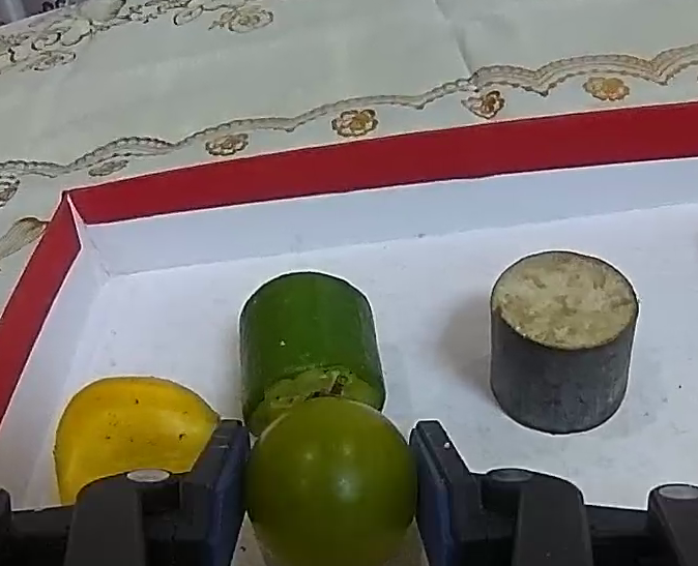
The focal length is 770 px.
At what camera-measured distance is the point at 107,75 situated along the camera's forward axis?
1.280 feet

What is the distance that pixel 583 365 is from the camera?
15.9 cm

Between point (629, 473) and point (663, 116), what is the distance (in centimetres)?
11.2

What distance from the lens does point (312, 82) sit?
13.51 inches

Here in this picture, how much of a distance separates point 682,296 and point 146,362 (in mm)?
154

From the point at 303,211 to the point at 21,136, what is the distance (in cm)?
19.4

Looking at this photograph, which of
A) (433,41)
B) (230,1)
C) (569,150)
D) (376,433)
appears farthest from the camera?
(230,1)

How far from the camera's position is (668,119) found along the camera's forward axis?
0.720ft

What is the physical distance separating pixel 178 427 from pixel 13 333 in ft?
0.202

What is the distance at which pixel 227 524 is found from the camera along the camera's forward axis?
0.108 meters

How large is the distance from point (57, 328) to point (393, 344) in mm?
99

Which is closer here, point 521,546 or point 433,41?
point 521,546

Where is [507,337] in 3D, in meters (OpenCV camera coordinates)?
(0.034, 0.012, 0.166)

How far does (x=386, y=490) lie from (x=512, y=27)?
28.8 cm

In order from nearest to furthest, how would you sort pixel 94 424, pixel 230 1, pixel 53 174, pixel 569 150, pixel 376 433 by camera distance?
1. pixel 376 433
2. pixel 94 424
3. pixel 569 150
4. pixel 53 174
5. pixel 230 1

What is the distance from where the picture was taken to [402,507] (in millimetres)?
128

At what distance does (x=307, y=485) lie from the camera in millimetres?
125

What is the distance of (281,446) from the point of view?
0.129m

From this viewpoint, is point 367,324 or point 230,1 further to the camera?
point 230,1

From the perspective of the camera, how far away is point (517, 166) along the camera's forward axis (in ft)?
0.751

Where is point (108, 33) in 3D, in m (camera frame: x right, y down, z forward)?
(-0.144, -0.149, 0.434)

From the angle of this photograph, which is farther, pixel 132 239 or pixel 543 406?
pixel 132 239

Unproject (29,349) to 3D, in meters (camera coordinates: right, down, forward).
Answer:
(-0.089, 0.019, 0.203)
